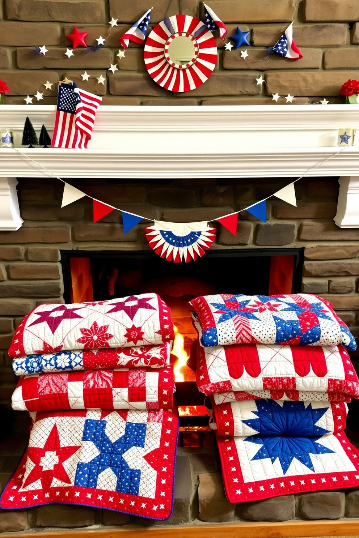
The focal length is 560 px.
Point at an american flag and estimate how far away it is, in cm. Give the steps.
Location: (74, 116)
Edge pixels: (69, 146), (79, 88)
Apparent size = √((79 - 69)² + (146 - 88)²) = 59 px
Real size ≈ 21.0 cm
Distance = focal length · real size / apparent size = 560 · 21.0 / 59 = 199.3 cm
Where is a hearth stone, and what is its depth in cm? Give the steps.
Location: (269, 509)
Edge pixels: (238, 512), (295, 507)
Apparent size = √((295 - 238)² + (512 - 507)²) = 57 px
Real size ≈ 18.4 cm
Distance = focal length · real size / apparent size = 560 · 18.4 / 57 = 180.8 cm
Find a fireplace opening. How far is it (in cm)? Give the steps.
Location: (177, 297)
Edge pixels: (64, 287), (297, 292)
Apparent size = √((297 - 64)² + (292 - 287)²) = 233 px
Real size ≈ 103.3 cm
Distance = focal length · real size / apparent size = 560 · 103.3 / 233 = 248.3 cm
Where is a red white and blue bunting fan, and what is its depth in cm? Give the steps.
Location: (187, 62)
Edge pixels: (173, 91), (188, 15)
Apparent size = √((188 - 173)² + (91 - 15)²) = 77 px
Real size ≈ 27.1 cm
Distance = focal length · real size / apparent size = 560 · 27.1 / 77 = 197.1 cm
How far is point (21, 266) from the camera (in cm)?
219.3
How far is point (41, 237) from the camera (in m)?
2.17
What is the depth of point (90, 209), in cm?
214.8
